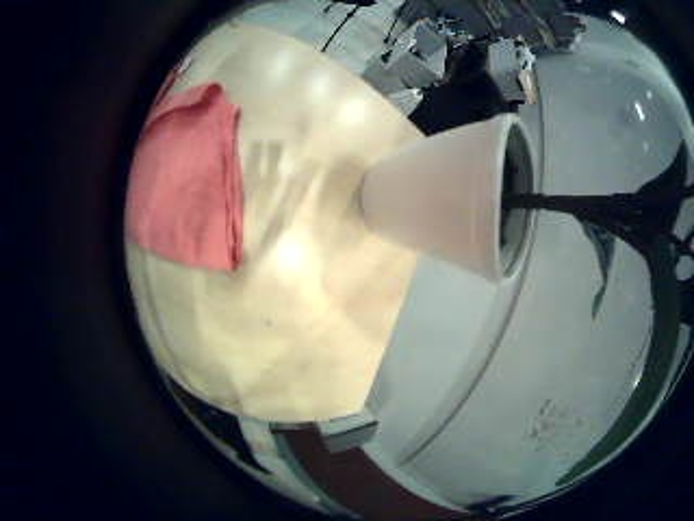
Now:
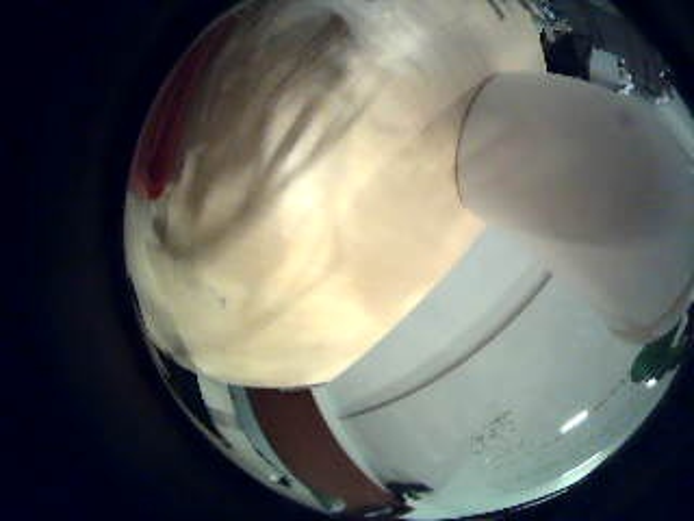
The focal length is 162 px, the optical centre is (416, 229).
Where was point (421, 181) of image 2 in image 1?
[352, 238]
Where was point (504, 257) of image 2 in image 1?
hidden
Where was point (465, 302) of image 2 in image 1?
[466, 315]
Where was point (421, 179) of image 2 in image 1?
[351, 237]
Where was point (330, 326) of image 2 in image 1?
[335, 337]
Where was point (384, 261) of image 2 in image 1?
[351, 284]
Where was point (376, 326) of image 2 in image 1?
[371, 339]
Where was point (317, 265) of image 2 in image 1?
[316, 291]
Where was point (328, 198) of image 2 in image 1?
[312, 258]
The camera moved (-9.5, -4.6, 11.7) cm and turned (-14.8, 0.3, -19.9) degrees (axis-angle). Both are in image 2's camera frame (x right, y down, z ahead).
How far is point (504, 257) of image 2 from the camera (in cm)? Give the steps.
Same point in image 1: hidden, so can't triangulate
Depth by eye ≈ 59.5 cm
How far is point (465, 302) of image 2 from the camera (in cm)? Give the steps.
Same point in image 1: (466, 315)
Lens distortion: too large to triangulate
Depth by eye ≈ 62.3 cm
